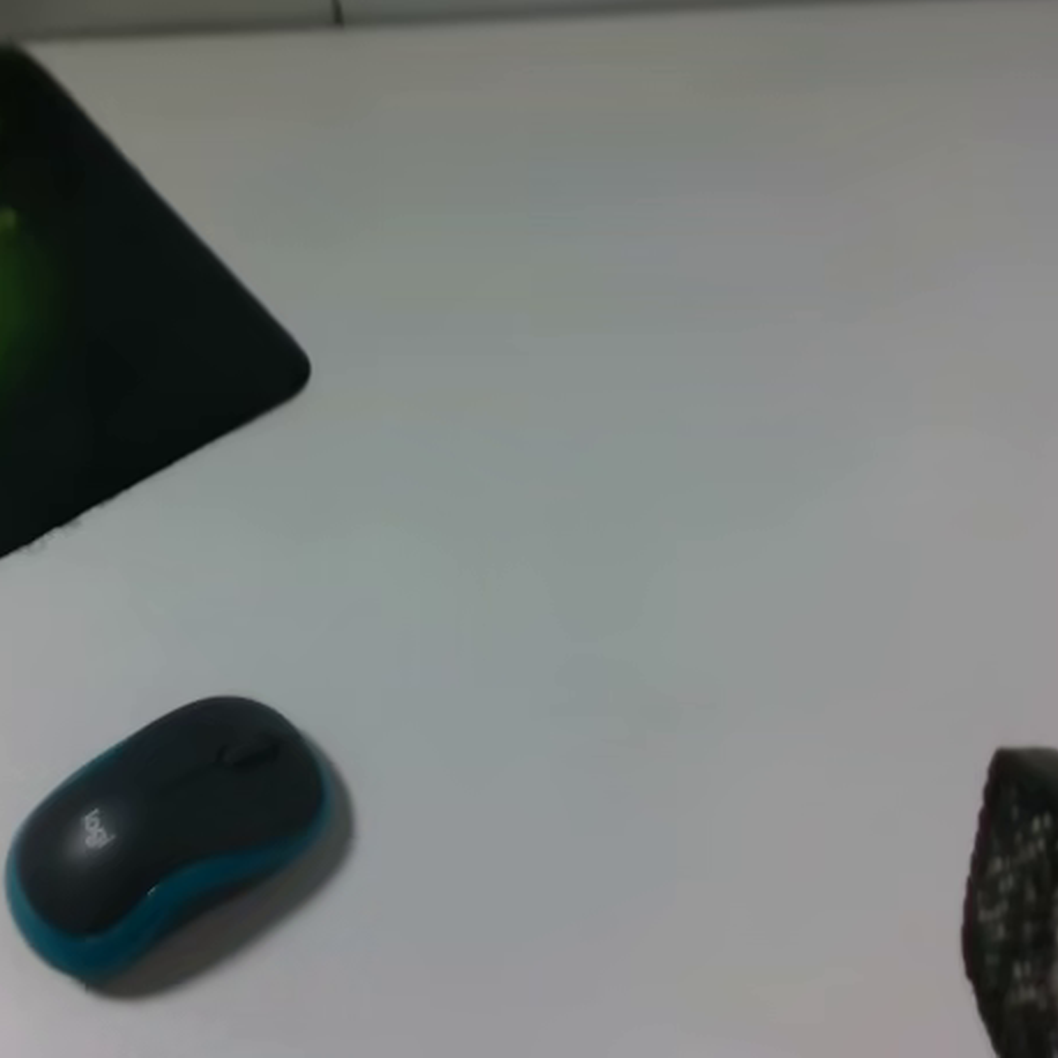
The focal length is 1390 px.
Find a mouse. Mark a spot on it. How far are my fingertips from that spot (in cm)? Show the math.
Where the fingertips would meet: at (431, 869), depth ≈ 12.0 cm
Mouse: at (192, 809), depth ≈ 39.7 cm
Ahead = object depth - fingertip depth = 39.7 - 12.0 = 27.7 cm
Right of the fingertips ≈ -5.7 cm
Down from the fingertips ≈ 5.4 cm
Straight-line distance = √(ahead² + right² + down²) = √(27.7² + (-5.7)² + 5.4²) = 28.8 cm
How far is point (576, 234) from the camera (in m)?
0.567
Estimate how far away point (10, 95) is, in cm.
64.8
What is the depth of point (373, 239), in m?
0.577
